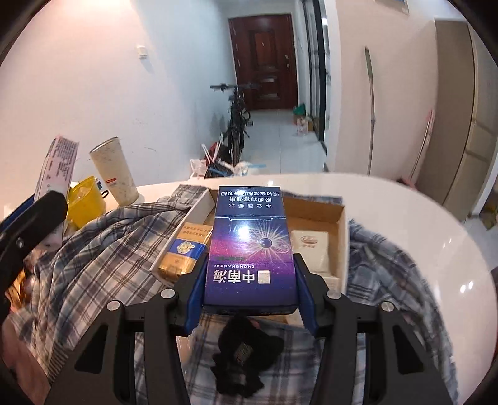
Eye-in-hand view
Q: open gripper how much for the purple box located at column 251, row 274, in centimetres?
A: around 4.8 centimetres
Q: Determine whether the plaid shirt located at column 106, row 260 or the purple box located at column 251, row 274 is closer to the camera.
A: the purple box
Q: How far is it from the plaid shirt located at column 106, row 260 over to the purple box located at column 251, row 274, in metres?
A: around 0.329 metres
